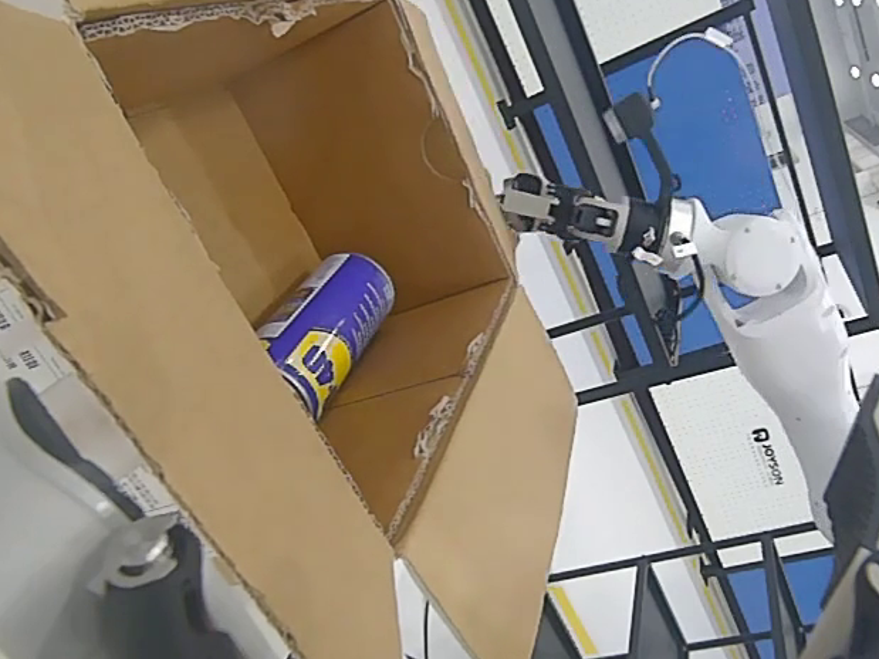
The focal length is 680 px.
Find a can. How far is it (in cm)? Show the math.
Location: (324, 325)
Edges: (286, 301), (362, 352)
Apparent span = √((362 − 286)² + (352 − 301)²) = 92 px
True span ≈ 6.0 cm
Depth = focal length × true span / apparent span = 680 × 6.0 / 92 = 44.3 cm
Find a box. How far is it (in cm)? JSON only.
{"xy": [235, 107], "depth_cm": 50.8}
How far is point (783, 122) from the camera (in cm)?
301.9
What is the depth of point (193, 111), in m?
0.47
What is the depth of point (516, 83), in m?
3.19
